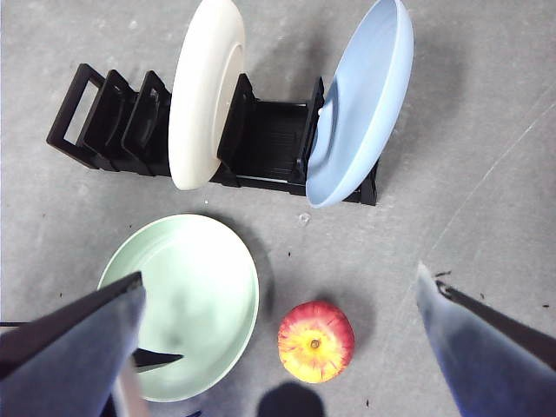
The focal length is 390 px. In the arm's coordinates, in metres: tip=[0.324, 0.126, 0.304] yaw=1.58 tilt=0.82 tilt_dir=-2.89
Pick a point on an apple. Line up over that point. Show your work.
Apple: at (317, 341)
Spot straight below the gripper: (348, 343)
Offset right in the image ≈ -0.026 m
Offset up in the image ≈ 0.000 m
Image right, in the arm's axes = (cos(yaw), sin(yaw)) = (cos(1.58), sin(1.58)) = (-0.009, 1.000)
Image up, in the arm's axes = (-sin(yaw), cos(yaw)) = (-1.000, -0.009)
Move = offset right × image right + offset up × image up = -0.026 × (-0.009, 1.000) + 0.000 × (-1.000, -0.009) = (0.000, -0.026) m
New position = tip + move = (0.324, 0.126) + (0.000, -0.026) = (0.324, 0.100) m
Length of the move = √(0.000² + (-0.026)²) = 0.026 m
Lined up already (within 0.02 m)? 0.026 ≥ 0.02, so no
